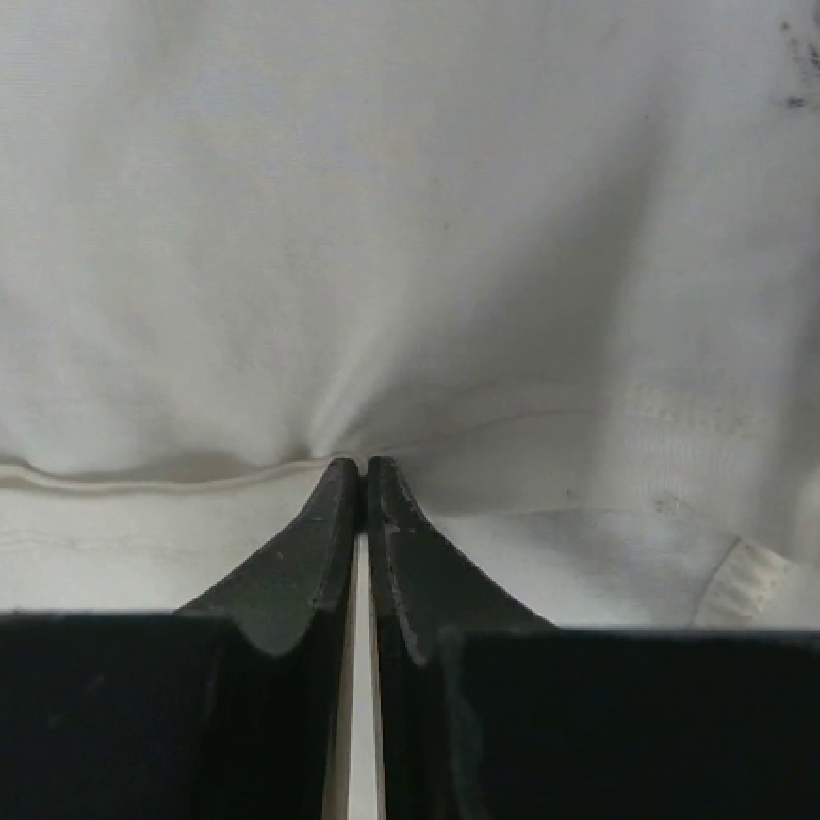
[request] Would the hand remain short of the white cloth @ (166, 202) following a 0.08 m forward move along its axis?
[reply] nope
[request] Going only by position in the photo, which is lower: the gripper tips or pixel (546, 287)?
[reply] the gripper tips
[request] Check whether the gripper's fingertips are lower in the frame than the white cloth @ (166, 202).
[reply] yep
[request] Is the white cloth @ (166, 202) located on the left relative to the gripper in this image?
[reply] yep
